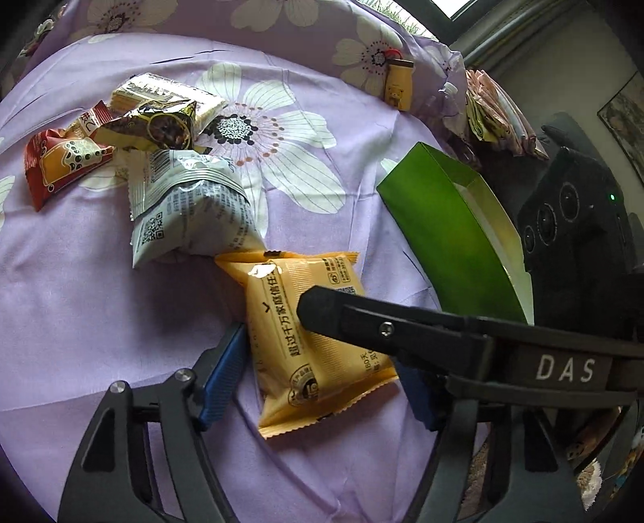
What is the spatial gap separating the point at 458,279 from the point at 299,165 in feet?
0.551

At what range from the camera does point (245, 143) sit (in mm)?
183

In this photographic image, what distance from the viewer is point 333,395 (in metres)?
0.102

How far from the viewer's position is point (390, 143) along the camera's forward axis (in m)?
0.324

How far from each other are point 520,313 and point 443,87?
65.9 centimetres

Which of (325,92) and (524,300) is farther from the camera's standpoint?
(325,92)

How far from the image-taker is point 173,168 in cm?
9.2

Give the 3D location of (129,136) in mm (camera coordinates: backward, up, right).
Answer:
(-84, 64, -98)

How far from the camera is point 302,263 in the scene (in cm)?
12.1

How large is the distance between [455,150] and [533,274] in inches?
28.90

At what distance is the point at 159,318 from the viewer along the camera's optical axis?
97mm

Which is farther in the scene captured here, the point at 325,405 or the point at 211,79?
the point at 211,79

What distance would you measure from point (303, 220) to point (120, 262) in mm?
122

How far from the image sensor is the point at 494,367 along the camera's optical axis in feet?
0.130

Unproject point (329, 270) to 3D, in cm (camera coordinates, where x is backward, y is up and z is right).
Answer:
(-12.7, -0.3, 0.4)

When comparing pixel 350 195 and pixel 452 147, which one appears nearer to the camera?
pixel 350 195

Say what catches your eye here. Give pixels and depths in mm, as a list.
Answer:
- orange snack pack (318, 350): 101 mm

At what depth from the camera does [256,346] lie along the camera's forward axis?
0.337 ft
